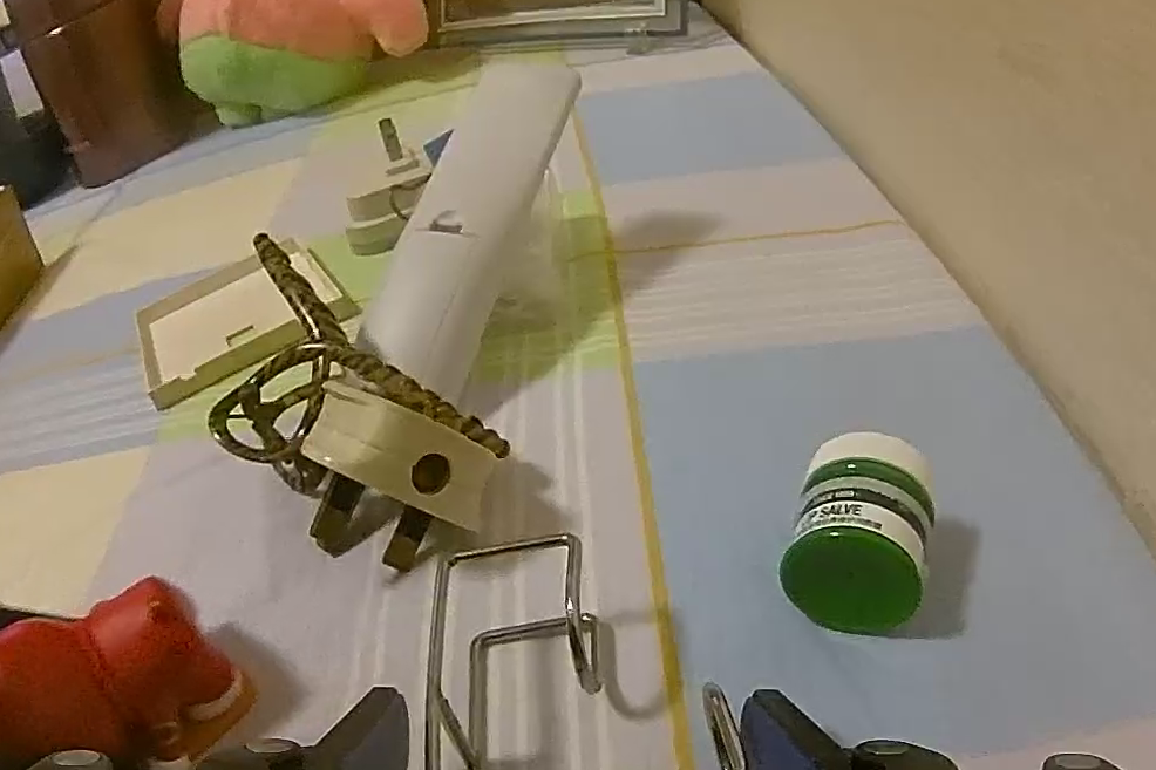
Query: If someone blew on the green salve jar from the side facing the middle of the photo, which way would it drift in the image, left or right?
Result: right
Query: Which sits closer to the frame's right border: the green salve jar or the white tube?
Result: the green salve jar
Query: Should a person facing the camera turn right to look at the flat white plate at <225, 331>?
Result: yes
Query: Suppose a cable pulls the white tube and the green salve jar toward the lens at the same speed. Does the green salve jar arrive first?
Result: yes
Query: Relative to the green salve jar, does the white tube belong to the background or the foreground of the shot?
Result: the background
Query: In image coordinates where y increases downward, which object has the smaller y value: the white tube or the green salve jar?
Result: the white tube
